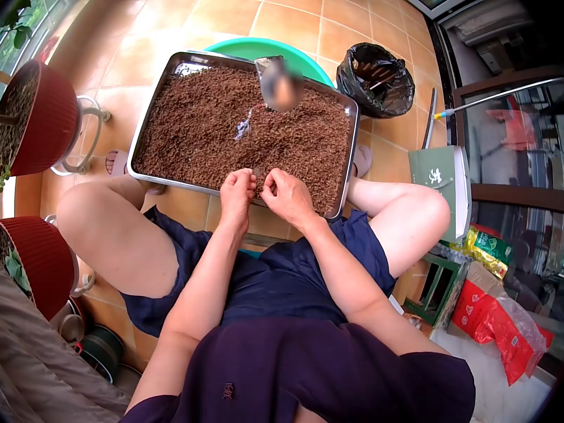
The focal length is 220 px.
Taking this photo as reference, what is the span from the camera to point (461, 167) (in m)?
0.702

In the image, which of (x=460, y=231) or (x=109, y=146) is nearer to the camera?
(x=109, y=146)

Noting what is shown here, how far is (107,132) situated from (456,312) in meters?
1.617

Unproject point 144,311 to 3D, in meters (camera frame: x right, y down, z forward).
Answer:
(-0.226, 0.167, 0.280)

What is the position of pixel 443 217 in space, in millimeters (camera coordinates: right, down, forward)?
(346, 9, 369)

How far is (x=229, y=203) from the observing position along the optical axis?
40.0 centimetres

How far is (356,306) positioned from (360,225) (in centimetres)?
17.8

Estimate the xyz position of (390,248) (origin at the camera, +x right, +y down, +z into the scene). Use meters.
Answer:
(0.222, 0.074, 0.401)

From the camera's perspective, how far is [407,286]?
34.35 inches

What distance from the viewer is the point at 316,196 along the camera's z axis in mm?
595

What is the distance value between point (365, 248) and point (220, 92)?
515 millimetres

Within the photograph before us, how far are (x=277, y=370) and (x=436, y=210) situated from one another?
0.409m

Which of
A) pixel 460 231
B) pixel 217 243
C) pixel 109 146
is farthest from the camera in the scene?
pixel 460 231

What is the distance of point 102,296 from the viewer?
608mm

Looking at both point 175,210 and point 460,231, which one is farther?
point 460,231

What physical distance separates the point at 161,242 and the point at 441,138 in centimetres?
143.2

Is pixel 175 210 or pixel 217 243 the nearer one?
pixel 217 243

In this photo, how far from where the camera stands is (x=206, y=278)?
341mm

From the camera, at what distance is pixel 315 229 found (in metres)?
0.402

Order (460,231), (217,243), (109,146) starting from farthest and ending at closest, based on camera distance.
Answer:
1. (460,231)
2. (109,146)
3. (217,243)

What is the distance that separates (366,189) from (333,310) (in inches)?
13.66

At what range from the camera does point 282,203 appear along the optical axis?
420 mm

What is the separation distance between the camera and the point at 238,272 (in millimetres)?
423
